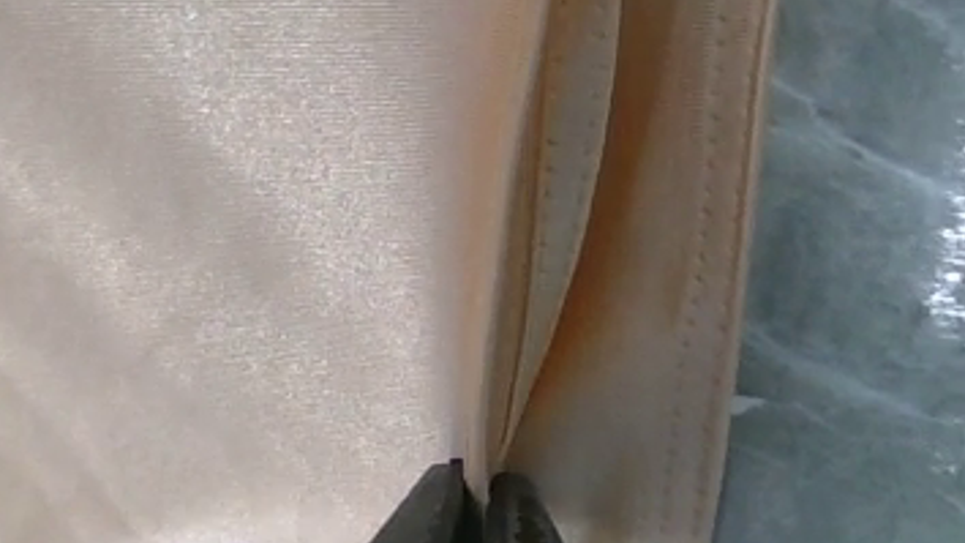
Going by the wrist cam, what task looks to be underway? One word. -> folding
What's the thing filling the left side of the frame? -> It's a shiny beige piece of fabric with stitched edges.
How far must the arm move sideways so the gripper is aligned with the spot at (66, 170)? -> Left by 61 mm
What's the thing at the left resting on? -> a grey-green marbled surface
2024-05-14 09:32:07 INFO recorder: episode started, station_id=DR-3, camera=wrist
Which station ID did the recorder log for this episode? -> The log gives the station ID as DR-3.
